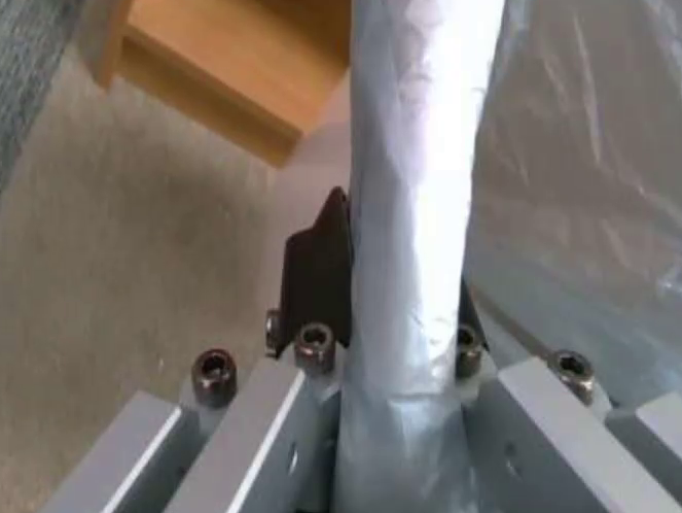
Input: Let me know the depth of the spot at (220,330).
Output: 16.8 inches
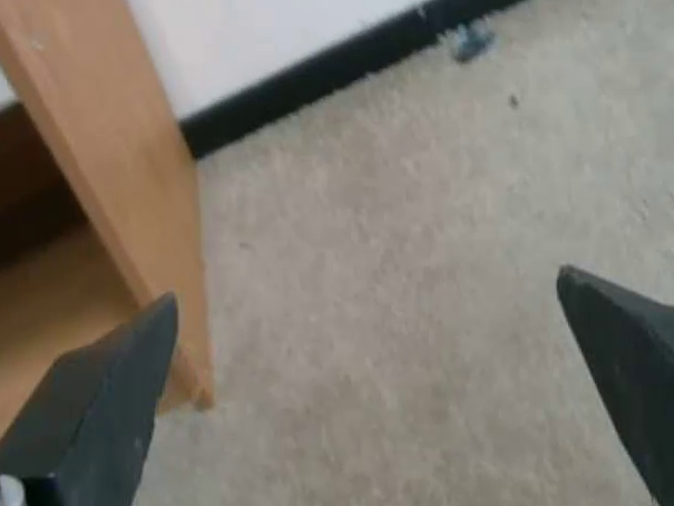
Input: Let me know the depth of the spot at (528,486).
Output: 16.6 inches
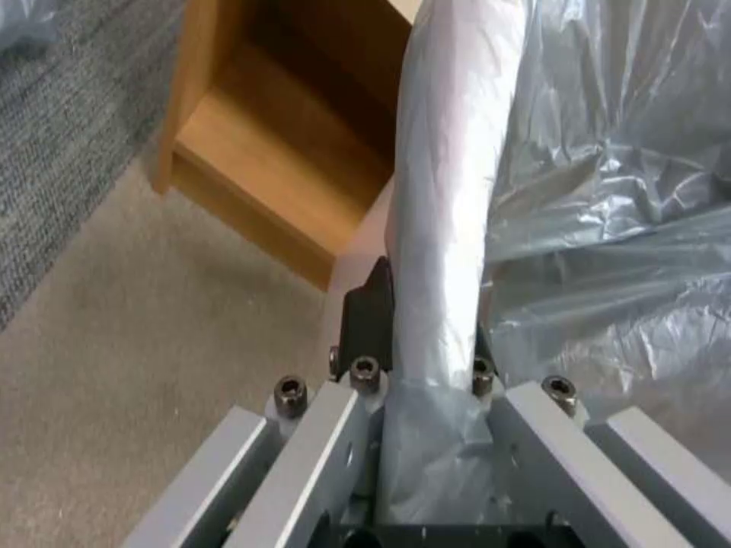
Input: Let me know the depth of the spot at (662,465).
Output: 2.8 inches
